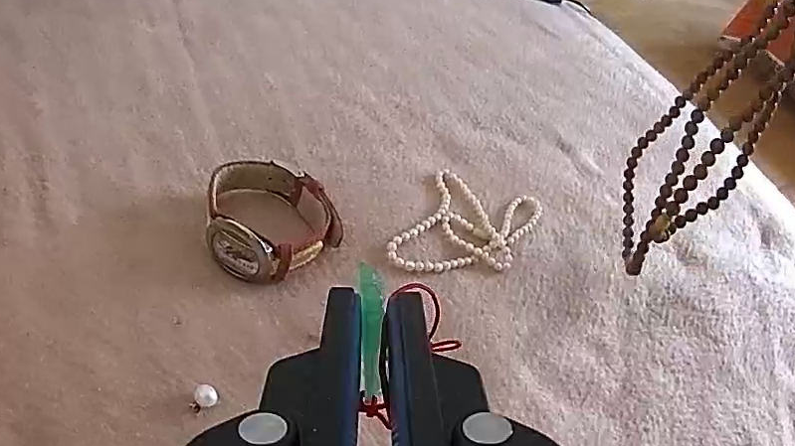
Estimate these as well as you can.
> Right or left? Which way must the leather-strap watch be moved for it to appear horizontally centred in the photo?
Right
> In terms of width, is the leather-strap watch smaller than 10 cm?
Yes
